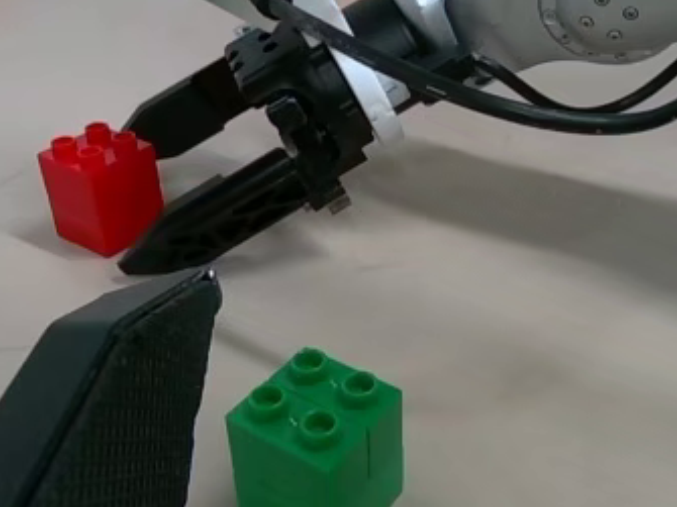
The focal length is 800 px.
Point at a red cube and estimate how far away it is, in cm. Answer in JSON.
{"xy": [100, 172], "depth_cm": 28.6}
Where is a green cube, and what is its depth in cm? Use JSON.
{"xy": [316, 439], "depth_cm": 17.6}
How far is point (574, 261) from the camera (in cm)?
30.6
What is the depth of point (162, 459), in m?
0.083
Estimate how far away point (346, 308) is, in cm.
28.1
